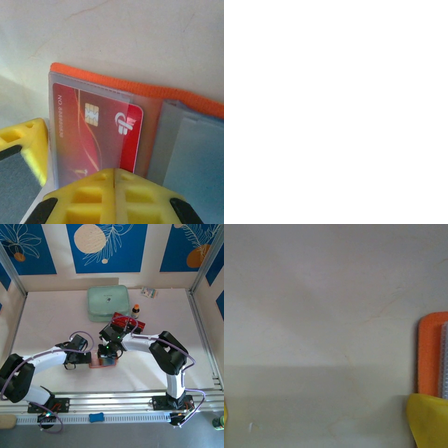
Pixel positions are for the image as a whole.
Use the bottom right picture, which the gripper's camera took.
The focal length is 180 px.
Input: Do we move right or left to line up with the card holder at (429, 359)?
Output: right
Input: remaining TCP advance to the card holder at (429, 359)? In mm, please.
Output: 10 millimetres
